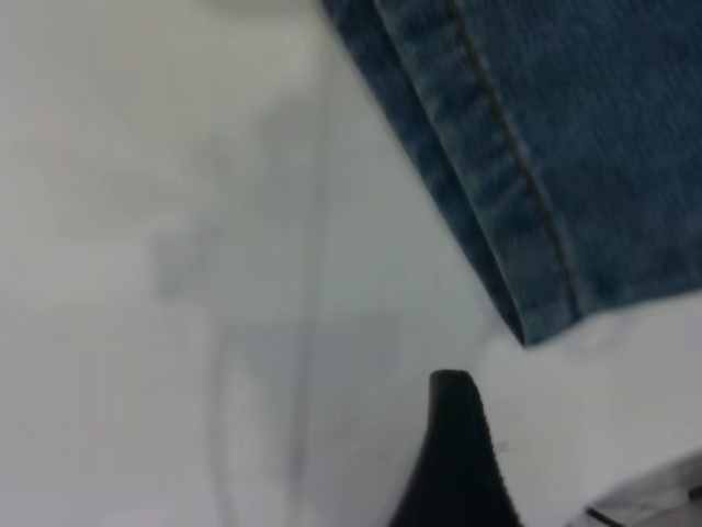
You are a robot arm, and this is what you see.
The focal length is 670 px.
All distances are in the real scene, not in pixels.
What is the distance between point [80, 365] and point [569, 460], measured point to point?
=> It's about 6.7 inches.
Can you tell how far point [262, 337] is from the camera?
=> About 8.3 inches from the camera.
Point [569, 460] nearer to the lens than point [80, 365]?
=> No
